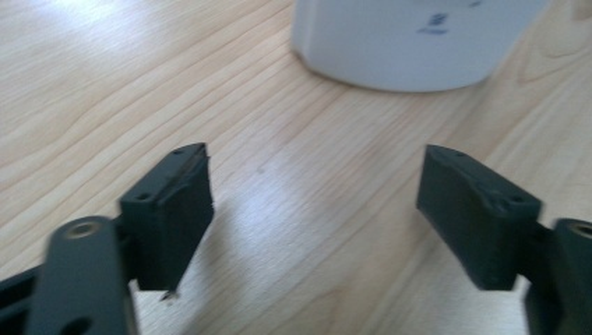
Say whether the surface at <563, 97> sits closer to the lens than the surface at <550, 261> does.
No.
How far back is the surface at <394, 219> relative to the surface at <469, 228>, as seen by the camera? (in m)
0.044
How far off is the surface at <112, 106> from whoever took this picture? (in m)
0.137
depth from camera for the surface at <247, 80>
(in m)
0.147
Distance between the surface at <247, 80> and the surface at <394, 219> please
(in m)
0.093
